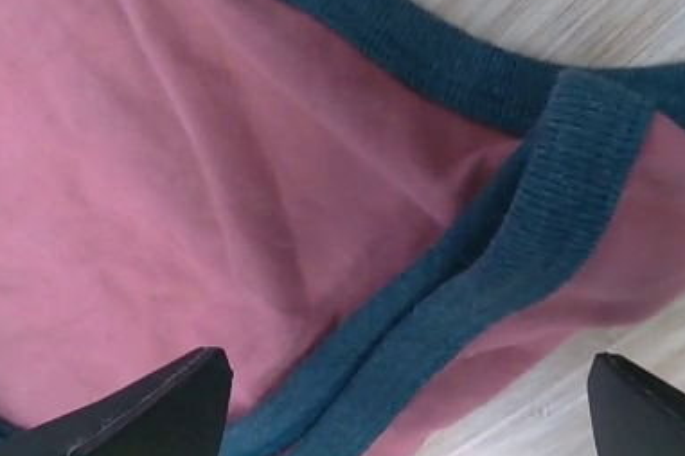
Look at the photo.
### What is the Euclidean distance from the gripper fingertips to the dark grey-blue strap at (561,153), in inches? Digits only.
2.2

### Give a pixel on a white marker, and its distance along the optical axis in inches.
not in frame

